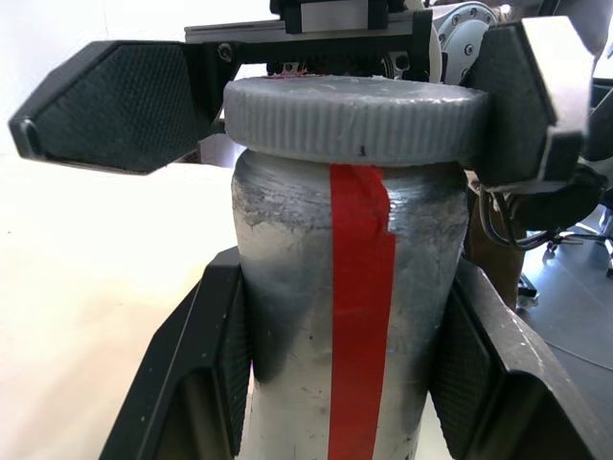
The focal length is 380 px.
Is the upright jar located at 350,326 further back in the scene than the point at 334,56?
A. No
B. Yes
A
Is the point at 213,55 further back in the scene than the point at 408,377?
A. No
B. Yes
B
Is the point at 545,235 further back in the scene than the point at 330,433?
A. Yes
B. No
A
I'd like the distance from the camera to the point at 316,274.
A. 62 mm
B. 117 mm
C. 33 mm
A
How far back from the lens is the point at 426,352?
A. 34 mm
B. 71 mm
B
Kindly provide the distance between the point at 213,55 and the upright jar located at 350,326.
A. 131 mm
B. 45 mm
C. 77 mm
C
